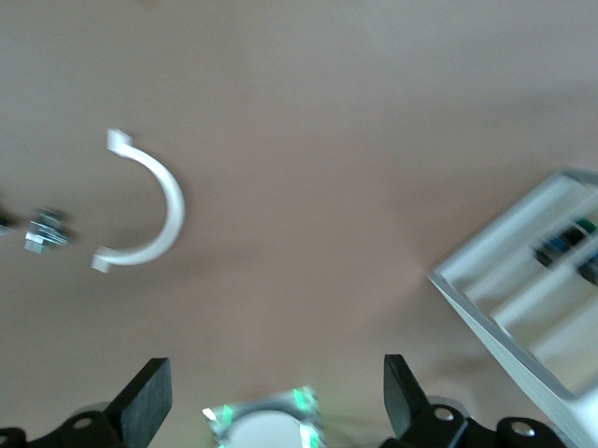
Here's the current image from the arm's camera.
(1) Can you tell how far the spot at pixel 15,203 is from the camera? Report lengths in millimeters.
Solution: 476
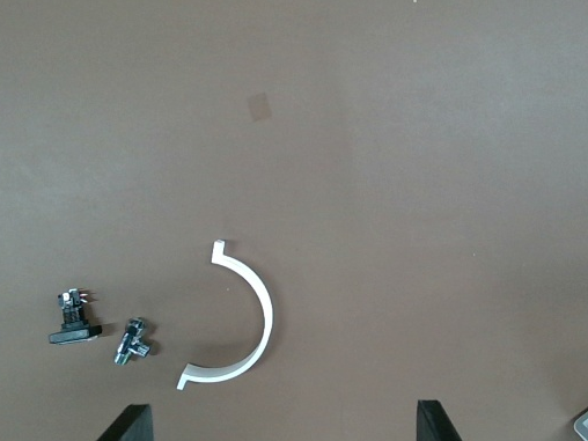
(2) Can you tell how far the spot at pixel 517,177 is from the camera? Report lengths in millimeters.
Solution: 527
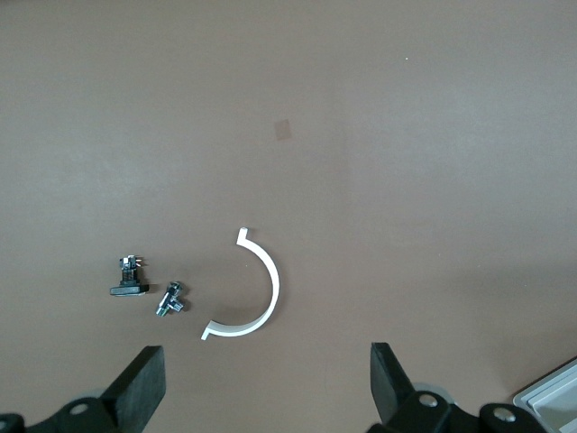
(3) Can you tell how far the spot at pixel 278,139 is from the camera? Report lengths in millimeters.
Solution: 551
